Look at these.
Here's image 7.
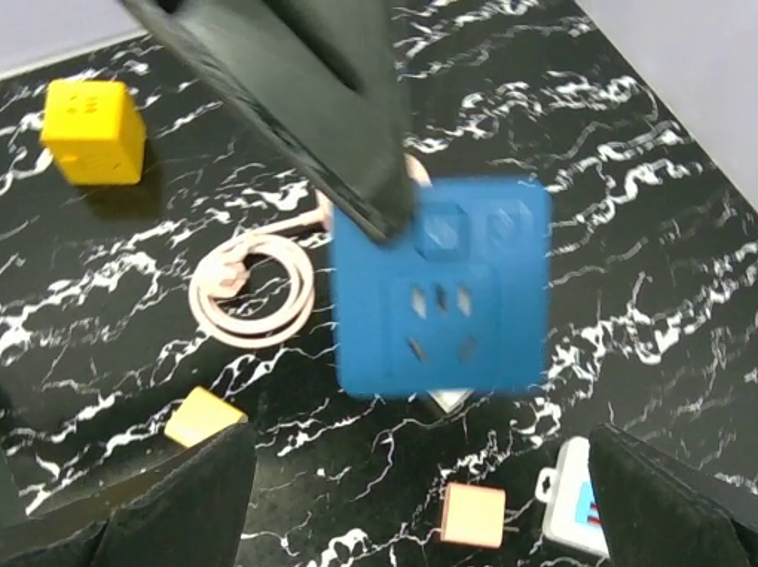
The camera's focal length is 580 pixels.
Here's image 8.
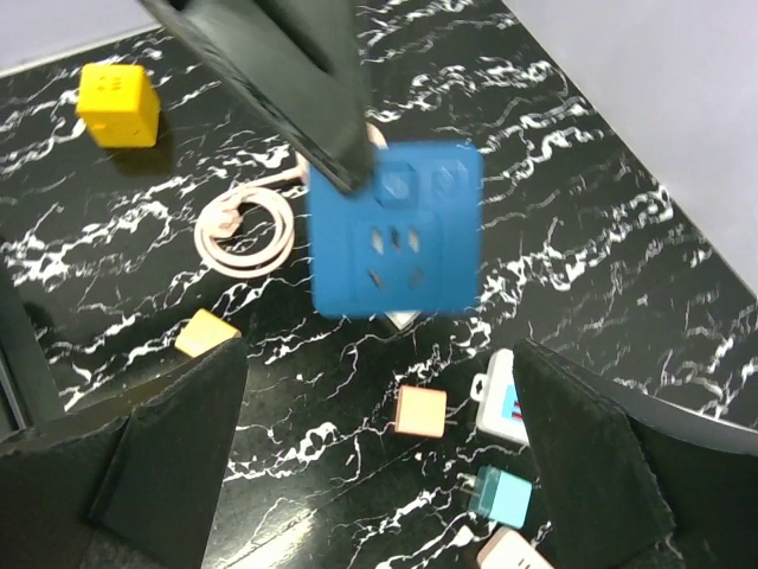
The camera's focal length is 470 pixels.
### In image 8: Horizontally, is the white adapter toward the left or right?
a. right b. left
a

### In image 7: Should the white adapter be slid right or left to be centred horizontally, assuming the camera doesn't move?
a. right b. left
b

